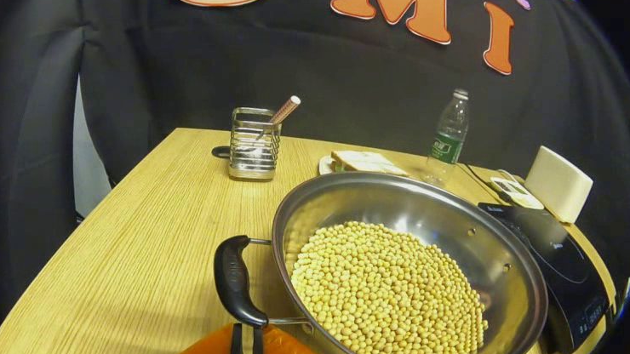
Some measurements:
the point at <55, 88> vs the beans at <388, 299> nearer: the beans at <388, 299>
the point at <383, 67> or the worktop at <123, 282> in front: the worktop at <123, 282>
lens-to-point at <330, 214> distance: 12 inches
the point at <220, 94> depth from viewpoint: 25 inches
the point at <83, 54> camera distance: 17 inches
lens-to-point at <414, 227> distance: 14 inches
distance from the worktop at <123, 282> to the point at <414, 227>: 13 inches
